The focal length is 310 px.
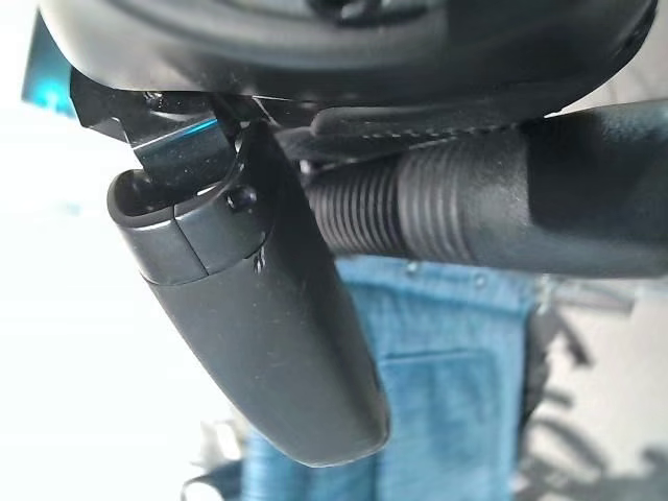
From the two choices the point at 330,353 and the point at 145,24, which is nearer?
the point at 145,24

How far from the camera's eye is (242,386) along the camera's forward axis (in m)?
0.07

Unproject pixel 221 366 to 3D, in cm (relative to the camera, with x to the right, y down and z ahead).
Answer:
(-2.3, 2.3, 6.8)

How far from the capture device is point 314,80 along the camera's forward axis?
0.05 m

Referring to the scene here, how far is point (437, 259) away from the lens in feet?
0.24

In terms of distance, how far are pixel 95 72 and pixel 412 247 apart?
65mm

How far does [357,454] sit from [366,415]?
1.2cm

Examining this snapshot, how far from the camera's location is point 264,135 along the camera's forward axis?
60 mm

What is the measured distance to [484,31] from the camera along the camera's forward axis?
0.04 meters

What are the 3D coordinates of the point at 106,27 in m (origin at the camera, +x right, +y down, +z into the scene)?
(-0.029, -0.030, 0.040)

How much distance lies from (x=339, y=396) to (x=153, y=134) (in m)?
0.07

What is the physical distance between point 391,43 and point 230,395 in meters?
0.07

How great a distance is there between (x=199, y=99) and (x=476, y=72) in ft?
0.14

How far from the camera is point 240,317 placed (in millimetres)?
63

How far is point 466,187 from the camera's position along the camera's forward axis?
0.06m

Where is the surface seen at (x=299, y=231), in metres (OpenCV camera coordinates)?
(-0.006, -0.006, 0.063)

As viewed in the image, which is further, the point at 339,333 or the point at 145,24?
the point at 339,333

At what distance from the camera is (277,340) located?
66 mm

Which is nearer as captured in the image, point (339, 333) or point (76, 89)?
point (76, 89)

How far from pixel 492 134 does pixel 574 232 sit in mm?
24

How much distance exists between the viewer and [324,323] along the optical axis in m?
0.07
